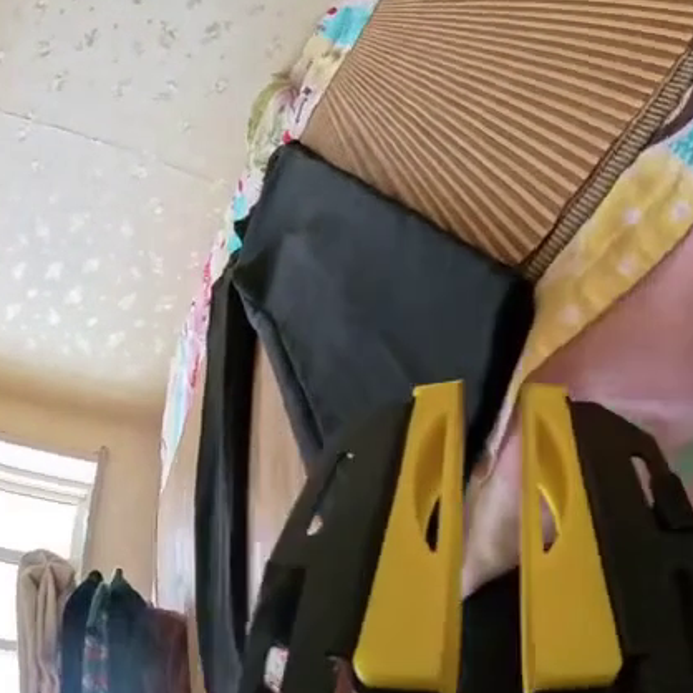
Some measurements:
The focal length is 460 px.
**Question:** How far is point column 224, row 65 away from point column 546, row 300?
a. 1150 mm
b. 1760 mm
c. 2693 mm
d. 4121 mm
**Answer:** b. 1760 mm

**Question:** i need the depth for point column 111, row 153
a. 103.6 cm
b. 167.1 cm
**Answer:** b. 167.1 cm

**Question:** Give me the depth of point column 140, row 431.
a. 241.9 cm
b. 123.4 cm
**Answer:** a. 241.9 cm

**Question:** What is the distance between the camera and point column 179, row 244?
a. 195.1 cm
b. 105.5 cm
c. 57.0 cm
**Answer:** a. 195.1 cm

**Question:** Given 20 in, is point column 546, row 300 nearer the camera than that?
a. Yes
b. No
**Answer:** a. Yes

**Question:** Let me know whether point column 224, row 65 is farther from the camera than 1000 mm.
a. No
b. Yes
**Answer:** b. Yes

